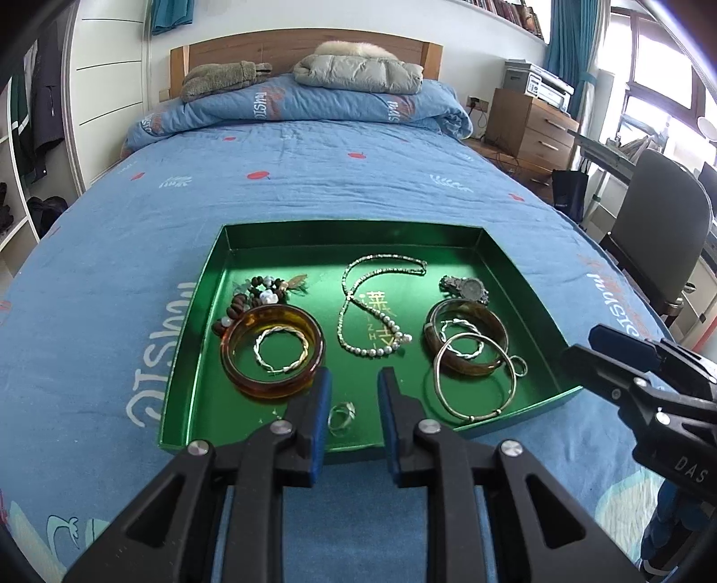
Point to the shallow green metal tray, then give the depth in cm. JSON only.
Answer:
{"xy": [192, 358], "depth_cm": 16.7}

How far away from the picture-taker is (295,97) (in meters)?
0.849

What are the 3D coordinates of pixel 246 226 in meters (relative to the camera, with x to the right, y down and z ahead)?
(-0.111, -0.077, 0.258)

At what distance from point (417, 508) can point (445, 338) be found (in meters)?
0.131

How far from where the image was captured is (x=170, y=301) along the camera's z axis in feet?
0.713

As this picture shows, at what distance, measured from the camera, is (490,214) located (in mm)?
429

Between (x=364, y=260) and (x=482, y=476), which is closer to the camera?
(x=482, y=476)

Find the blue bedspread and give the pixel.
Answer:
(112, 269)

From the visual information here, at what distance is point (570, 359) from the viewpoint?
107 millimetres

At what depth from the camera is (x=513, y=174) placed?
51.70 inches

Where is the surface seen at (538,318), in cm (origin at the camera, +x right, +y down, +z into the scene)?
(17.3, 1.5, 21.7)

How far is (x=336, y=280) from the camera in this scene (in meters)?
0.253

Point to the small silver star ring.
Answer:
(341, 415)

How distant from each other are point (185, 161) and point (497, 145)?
1.743 m

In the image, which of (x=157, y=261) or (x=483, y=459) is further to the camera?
(x=157, y=261)

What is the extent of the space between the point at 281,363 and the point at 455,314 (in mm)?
151

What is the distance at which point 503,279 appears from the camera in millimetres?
269

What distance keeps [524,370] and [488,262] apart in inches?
5.61

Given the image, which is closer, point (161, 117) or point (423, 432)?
point (423, 432)

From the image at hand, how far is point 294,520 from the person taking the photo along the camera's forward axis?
0.386 ft
